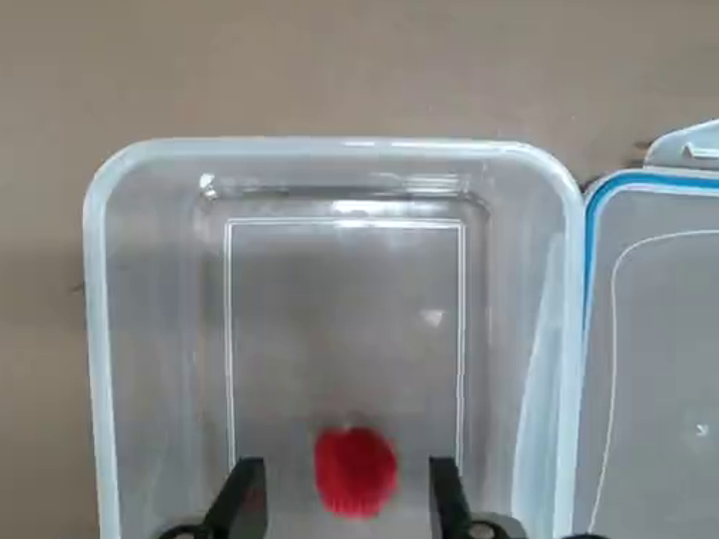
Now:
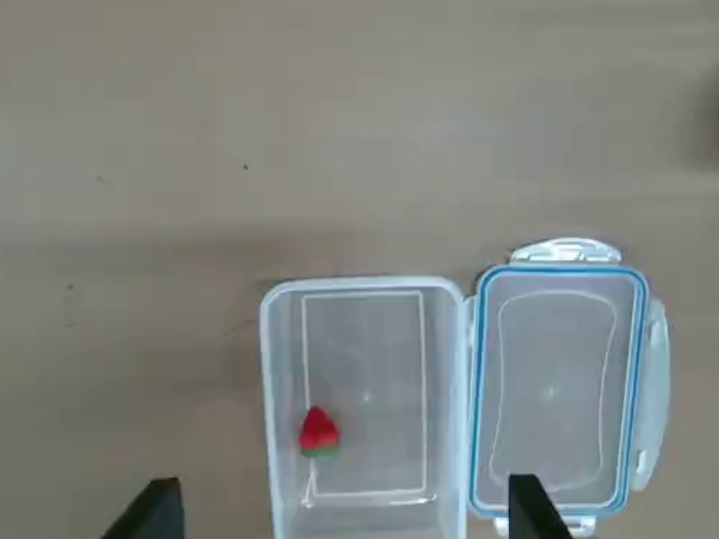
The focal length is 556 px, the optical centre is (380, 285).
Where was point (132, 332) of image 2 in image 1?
out of view
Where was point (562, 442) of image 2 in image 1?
out of view
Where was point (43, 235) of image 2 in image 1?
out of view
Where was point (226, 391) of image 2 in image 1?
[71, 394]
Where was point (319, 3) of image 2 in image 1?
out of view
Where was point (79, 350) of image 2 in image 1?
out of view
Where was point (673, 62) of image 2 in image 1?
out of view
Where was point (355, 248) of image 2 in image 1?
[338, 118]
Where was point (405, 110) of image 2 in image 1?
out of view
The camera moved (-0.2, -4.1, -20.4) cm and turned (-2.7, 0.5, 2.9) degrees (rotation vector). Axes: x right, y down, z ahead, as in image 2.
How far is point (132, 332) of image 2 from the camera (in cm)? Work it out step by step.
Match in image 1: out of view, so can't triangulate
Depth: about 40.4 cm
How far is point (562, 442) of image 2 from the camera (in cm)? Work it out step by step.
Match in image 1: out of view, so can't triangulate
Depth: about 43.3 cm
